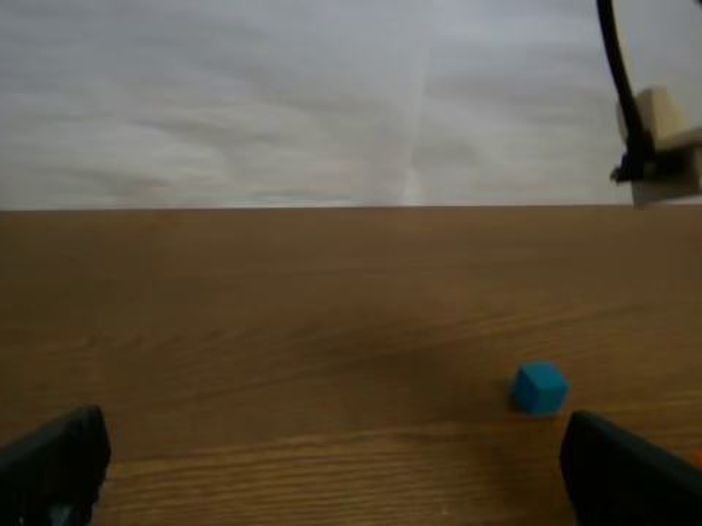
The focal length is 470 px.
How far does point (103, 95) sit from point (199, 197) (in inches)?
6.21

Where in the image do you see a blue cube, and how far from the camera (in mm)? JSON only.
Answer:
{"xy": [537, 387], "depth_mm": 347}

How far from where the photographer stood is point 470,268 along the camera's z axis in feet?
1.784

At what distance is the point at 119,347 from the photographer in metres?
0.370

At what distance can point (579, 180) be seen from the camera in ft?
2.379

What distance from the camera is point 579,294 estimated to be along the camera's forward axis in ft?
1.703

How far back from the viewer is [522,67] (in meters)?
0.618

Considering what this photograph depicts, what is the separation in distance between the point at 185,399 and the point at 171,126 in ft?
1.144

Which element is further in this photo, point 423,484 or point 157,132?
point 157,132

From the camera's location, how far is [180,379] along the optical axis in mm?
347

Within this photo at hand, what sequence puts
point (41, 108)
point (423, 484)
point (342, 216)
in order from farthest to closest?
point (342, 216)
point (41, 108)
point (423, 484)

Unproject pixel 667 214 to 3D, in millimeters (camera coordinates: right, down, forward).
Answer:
(500, -77, 765)

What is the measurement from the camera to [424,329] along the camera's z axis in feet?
1.422

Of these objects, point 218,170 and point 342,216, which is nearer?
point 218,170

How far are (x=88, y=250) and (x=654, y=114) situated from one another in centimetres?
50.2

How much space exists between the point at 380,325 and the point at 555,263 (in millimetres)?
266

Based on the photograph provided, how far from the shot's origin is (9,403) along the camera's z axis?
309mm

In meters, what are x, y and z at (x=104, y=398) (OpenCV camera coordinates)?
(-0.173, 0.095, 0.324)
